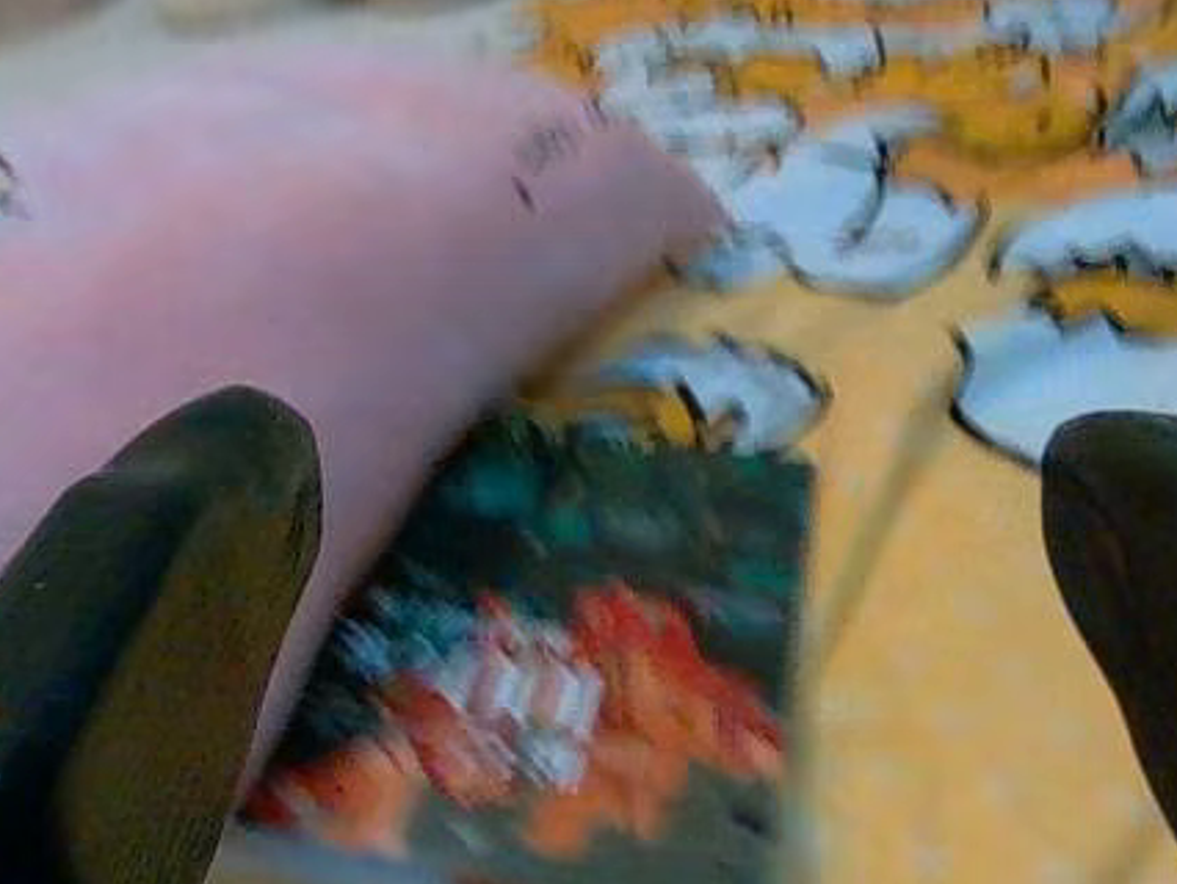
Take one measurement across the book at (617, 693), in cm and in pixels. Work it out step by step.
Actual size ≈ 13.2 cm
Edge pixels: (327, 647), (786, 720)
Apparent size = sqrt((786 - 327)^2 + (720 - 647)^2) = 465 px
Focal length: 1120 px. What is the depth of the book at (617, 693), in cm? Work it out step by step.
Distance from the camera = focal length * actual size / apparent size = 1120 * 13.2 / 465 = 31.8 cm
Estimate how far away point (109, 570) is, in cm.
6.8
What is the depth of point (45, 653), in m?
0.062
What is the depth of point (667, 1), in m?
1.101
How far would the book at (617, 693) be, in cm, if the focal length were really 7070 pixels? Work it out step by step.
Distance from the camera = focal length * actual size / apparent size = 7070 * 13.2 / 465 = 200.7 cm
